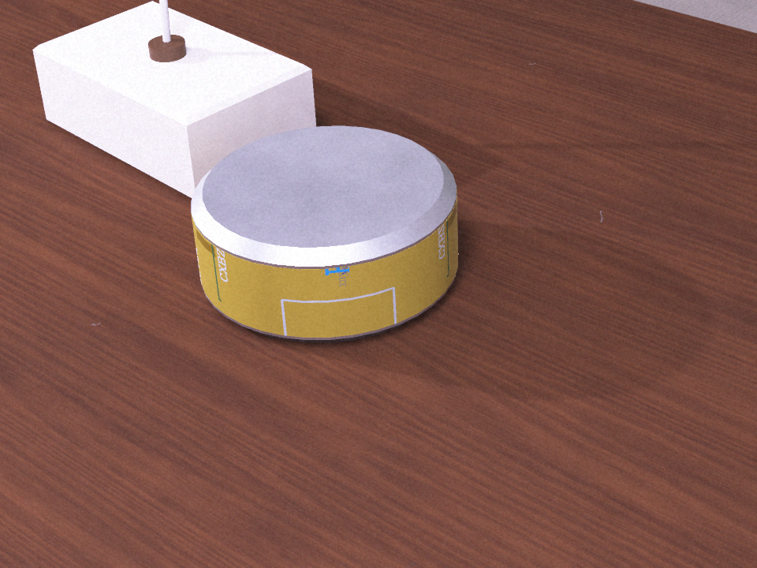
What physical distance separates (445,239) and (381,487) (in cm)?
9.3

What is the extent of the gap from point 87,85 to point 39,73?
3.5cm

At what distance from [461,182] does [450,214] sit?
0.08m

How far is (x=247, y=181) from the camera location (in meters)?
0.47

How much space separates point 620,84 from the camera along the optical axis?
590mm

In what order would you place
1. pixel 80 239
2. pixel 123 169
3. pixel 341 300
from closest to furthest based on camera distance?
pixel 341 300 < pixel 80 239 < pixel 123 169

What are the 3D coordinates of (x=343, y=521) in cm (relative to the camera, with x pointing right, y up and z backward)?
(-0.9, -6.3, -38.6)

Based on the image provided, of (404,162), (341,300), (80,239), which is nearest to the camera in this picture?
(341,300)

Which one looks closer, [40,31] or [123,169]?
[123,169]

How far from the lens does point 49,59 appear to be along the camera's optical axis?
56.1 cm

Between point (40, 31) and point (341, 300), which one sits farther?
point (40, 31)

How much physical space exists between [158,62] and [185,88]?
0.03m

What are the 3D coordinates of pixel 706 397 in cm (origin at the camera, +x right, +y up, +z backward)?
(9.5, -3.3, -42.1)

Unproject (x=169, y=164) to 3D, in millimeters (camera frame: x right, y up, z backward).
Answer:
(-75, 43, -528)

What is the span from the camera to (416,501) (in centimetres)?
39.1

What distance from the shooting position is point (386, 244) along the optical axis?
436 mm

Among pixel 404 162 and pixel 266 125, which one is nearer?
pixel 404 162

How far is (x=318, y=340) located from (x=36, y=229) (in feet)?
0.42

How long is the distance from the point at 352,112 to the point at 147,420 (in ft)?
0.65

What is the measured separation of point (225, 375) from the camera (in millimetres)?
441

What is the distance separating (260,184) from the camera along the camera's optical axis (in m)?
0.47

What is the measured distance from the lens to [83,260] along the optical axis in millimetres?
499

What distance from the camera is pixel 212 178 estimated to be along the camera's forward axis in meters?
0.47
